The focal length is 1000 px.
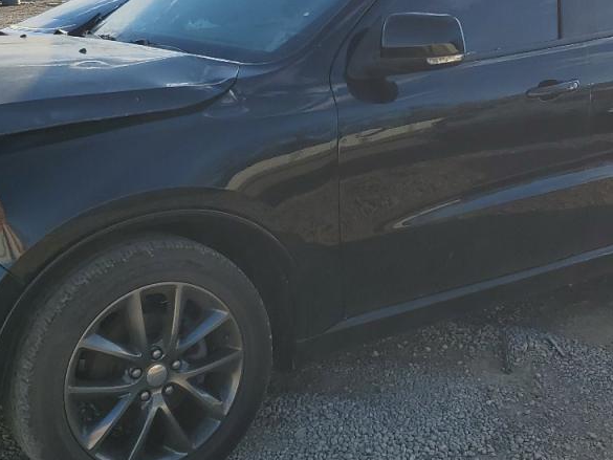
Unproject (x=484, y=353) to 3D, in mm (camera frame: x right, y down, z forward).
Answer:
(735, 509, 4112)

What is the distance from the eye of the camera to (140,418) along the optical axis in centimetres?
308

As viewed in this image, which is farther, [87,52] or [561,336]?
[561,336]

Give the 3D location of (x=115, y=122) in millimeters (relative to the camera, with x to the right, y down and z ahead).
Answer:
(-549, -312, 2891)

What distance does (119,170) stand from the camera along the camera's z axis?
112 inches

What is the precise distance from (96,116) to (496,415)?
5.91 ft

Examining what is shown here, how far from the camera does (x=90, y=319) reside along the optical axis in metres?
2.86

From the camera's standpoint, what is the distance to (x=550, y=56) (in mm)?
3729

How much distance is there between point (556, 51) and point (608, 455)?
149cm

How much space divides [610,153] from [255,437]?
1.77 m

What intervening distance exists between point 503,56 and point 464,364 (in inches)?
49.0

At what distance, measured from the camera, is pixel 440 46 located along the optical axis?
3.23 meters

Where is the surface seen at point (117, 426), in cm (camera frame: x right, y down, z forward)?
(-58, 60, 309)

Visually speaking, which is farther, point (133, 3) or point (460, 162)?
point (133, 3)

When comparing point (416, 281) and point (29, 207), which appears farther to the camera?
point (416, 281)

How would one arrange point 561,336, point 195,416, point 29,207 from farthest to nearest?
point 561,336
point 195,416
point 29,207

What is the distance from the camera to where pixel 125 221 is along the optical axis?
2870 millimetres

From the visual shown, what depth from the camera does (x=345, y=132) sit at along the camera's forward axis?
3248 millimetres

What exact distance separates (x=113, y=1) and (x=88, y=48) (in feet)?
8.47

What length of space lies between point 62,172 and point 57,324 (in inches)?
16.7

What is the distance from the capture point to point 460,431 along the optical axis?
3535mm

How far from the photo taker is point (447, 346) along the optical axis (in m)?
4.18

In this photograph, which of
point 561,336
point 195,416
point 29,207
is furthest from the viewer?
point 561,336
